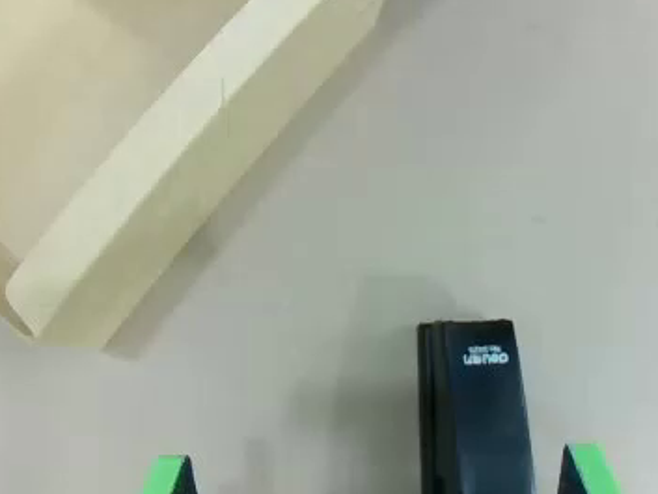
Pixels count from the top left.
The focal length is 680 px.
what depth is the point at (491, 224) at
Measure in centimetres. 28.2 cm from the camera.
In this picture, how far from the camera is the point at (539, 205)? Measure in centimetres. Around 28.6 cm.
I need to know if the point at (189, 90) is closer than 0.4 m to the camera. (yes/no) yes
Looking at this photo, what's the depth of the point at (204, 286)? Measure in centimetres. Looks like 26.5 cm.
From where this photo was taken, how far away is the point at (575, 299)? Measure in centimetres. 28.1 cm or so.
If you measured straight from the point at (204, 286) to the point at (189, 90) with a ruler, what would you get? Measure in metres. Roughly 0.101 m.
